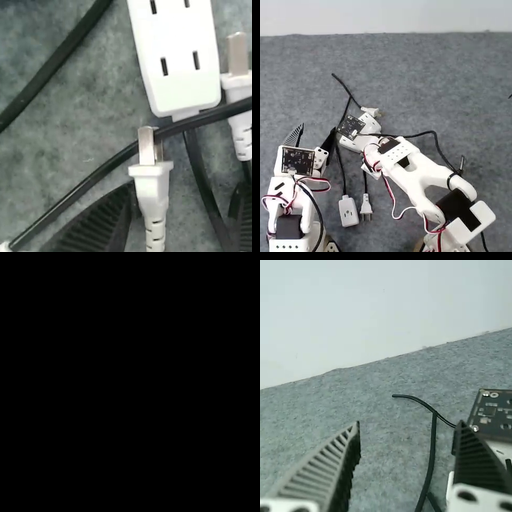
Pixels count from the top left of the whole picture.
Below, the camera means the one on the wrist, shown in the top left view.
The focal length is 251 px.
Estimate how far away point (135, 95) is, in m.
0.115
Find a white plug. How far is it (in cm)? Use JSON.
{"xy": [151, 178], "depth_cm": 10.6}
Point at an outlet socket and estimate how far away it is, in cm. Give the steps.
Position in the image: (172, 55)
Opposite edges: (139, 62), (217, 50)
Span in pixels = sqrt((217 - 139)**2 + (62 - 50)**2) = 79 px
Real span ~ 3.0 cm
Depth = focal length * real span / span in pixels = 251 * 3.0 / 79 = 9.5 cm
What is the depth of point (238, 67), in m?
0.099
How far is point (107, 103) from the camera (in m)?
0.114
